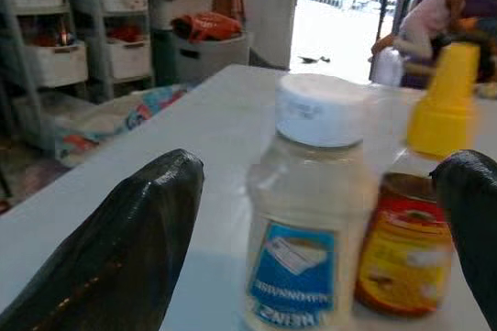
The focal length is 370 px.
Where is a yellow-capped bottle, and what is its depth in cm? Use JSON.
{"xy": [406, 250], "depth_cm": 20.2}
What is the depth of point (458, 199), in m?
0.089
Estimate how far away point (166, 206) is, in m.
0.076
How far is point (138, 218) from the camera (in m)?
0.067
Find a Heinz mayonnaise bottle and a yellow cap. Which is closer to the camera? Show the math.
Heinz mayonnaise bottle: at (313, 188), depth ~ 16.9 cm
Yellow cap: at (441, 121), depth ~ 19.2 cm
Comparison: 16.9 < 19.2
Closer to the camera: Heinz mayonnaise bottle
